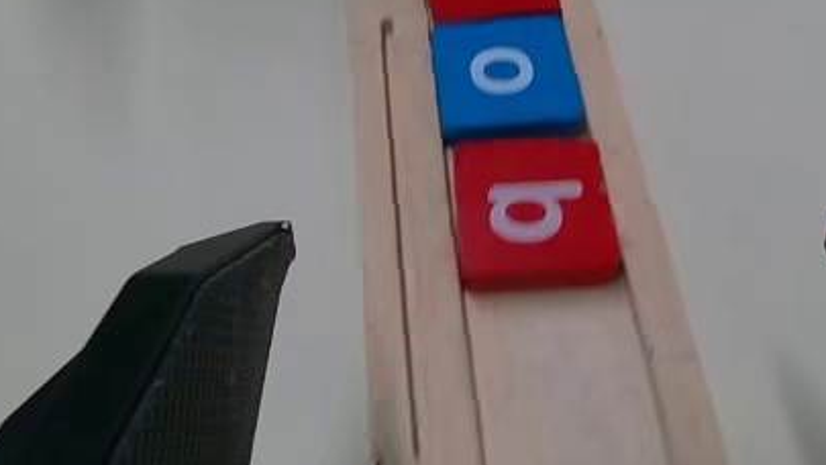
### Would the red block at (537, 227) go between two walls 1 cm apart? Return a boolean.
False

